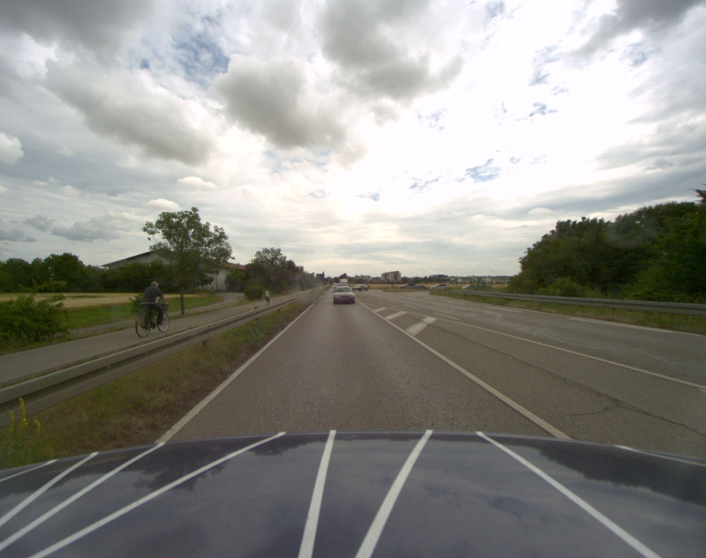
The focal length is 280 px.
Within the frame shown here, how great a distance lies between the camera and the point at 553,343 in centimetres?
777

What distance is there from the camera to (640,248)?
24.4m

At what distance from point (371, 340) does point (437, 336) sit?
2.08 meters

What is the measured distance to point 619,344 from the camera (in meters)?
7.41

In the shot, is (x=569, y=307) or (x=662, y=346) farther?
(x=569, y=307)

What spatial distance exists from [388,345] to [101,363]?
7.05m

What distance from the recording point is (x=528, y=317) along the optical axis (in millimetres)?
12842

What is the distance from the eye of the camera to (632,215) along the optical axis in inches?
1259

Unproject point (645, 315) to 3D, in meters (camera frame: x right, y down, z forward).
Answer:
(9.77, 1.25, 10.30)

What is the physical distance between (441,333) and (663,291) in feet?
47.4

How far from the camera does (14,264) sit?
49.8 m

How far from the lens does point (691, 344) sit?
7.38 meters

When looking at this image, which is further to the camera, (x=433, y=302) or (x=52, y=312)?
(x=433, y=302)

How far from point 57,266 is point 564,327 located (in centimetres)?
7262

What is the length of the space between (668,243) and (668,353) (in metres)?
12.7

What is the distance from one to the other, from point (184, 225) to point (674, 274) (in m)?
24.9

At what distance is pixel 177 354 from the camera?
4.51 meters

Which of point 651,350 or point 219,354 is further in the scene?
point 651,350

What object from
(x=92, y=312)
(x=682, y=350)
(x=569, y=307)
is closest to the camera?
(x=682, y=350)

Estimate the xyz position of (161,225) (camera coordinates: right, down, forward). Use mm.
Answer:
(-11680, -3223, 16568)

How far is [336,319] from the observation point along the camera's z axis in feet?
44.7

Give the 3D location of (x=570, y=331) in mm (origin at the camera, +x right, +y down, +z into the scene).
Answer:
(6657, 1632, 9281)

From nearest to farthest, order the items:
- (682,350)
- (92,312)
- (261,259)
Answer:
(682,350), (92,312), (261,259)
